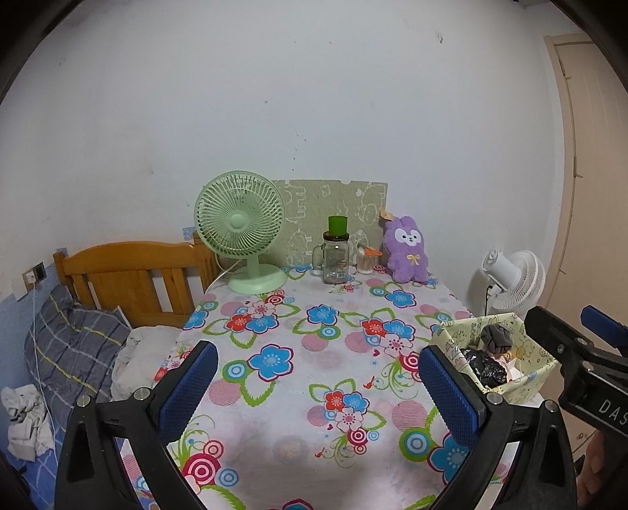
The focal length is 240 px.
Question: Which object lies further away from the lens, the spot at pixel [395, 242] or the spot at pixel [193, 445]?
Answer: The spot at pixel [395, 242].

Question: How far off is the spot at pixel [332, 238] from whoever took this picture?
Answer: Approx. 641 mm.

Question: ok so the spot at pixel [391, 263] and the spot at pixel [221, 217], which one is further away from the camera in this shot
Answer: The spot at pixel [391, 263].

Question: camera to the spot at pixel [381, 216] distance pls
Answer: Approx. 746 mm.

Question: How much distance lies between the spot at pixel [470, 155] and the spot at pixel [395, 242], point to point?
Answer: Approx. 474 mm.

